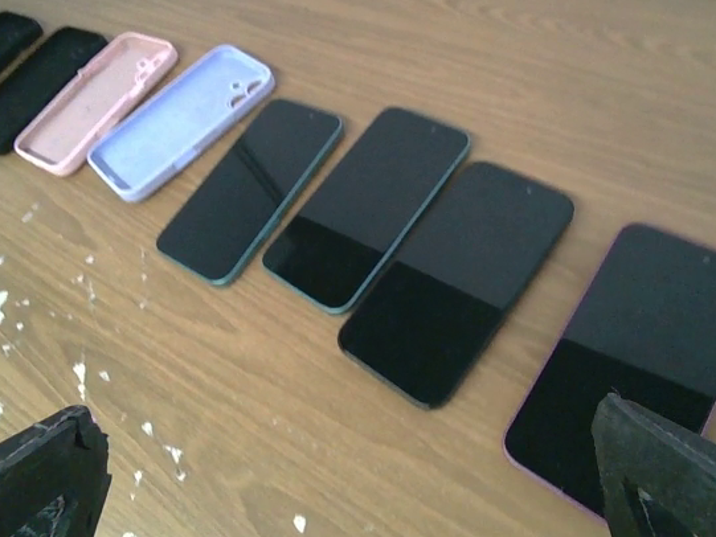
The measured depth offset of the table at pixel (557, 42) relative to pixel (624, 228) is 8.3 cm.
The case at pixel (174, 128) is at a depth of 40.2 cm.
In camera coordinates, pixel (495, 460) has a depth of 25.0 cm.
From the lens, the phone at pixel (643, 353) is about 25.2 cm away.
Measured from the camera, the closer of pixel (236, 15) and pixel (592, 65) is pixel (592, 65).
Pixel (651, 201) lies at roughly 29.4 cm from the camera.
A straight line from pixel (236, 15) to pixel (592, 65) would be 30.9 cm long.
